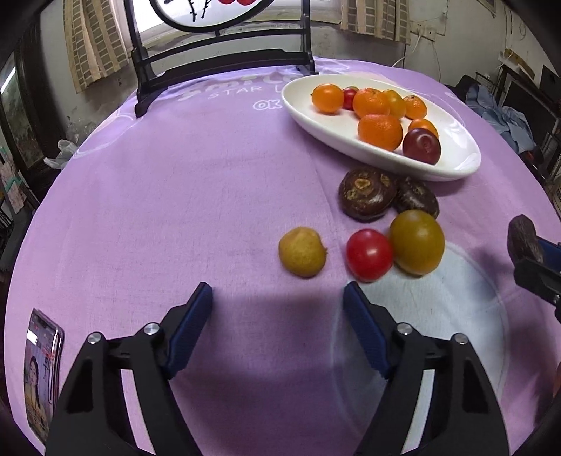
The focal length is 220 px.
How far is point (x=353, y=192) from where the picture was taken? A rough figure will do. Say it as you would aloud.
Answer:
fourteen centimetres
Figure out whether point (x=386, y=105) or point (x=457, y=263) is nearer the camera.
Answer:
point (x=457, y=263)
Quick sanity check: point (x=447, y=336) more than 5 centimetres out from the camera? (Y/N)
Answer:
Y
Which object lies further away from the lens, point (x=357, y=53) or point (x=313, y=183)?
Answer:
point (x=357, y=53)
How far is point (x=457, y=263) from point (x=204, y=342)? A rough figure will do. Say it as you would aloud.
Answer:
eighteen centimetres
